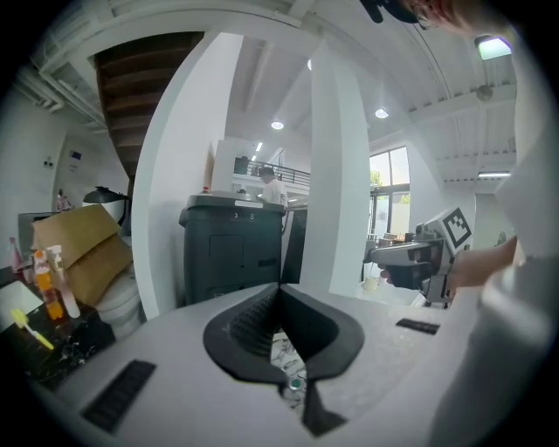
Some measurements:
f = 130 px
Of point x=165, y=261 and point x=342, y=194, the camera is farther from point x=165, y=261.
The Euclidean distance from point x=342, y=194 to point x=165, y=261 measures 38.4 inches.
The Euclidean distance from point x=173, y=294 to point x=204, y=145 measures 60.1 inches.
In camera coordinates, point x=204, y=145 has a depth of 51.1 inches.
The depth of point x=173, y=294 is 25.7 inches.
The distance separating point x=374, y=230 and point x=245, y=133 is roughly 270.0 inches.
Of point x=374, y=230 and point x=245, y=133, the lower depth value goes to point x=245, y=133.
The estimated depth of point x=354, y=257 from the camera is 21.5 inches.
